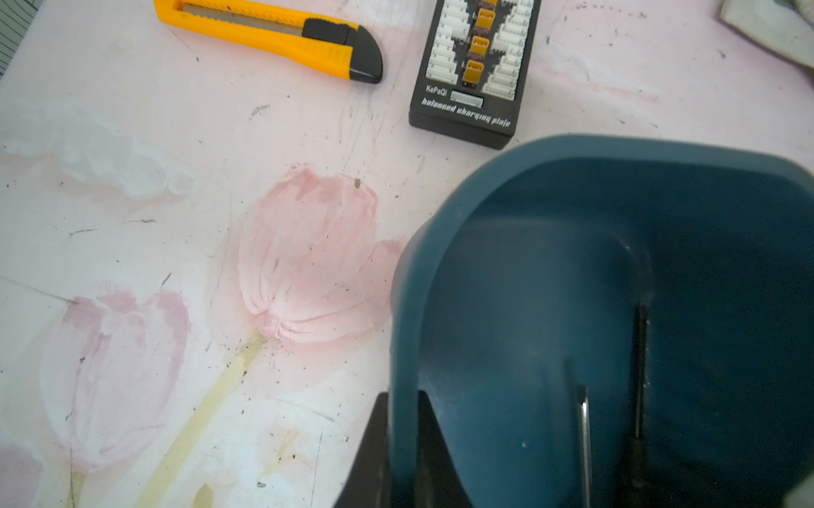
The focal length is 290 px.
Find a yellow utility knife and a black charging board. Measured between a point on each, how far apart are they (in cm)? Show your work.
Yellow utility knife: pixel (323, 43), depth: about 18.5 cm
Black charging board: pixel (479, 120), depth: about 17.7 cm
Offset across the image: about 11.1 cm
Depth offset = 18.5 - 17.7 = 0.8 cm
Total distance = sqrt(offset across the image^2 + depth offset^2) = sqrt(11.1^2 + 0.8^2) = 11.1 cm
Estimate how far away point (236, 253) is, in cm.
18.2
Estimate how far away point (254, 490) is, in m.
0.16
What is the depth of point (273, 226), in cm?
18.4
